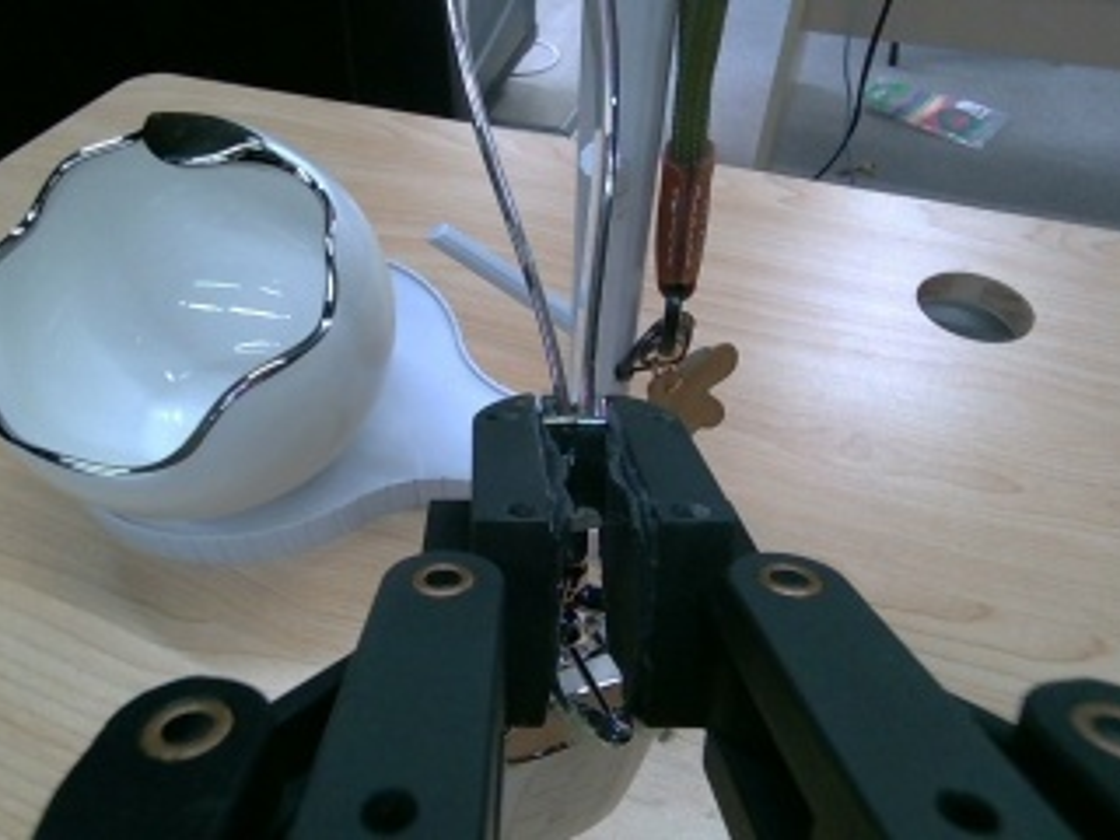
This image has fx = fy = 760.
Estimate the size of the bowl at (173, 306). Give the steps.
Physical size ≈ 12.2 cm
Edge pixels: (37, 471), (332, 177)
Apparent size = √((332 - 37)² + (471 - 177)²) = 416 px
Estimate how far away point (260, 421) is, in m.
0.210
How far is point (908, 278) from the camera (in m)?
0.358
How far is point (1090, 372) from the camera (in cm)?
31.3
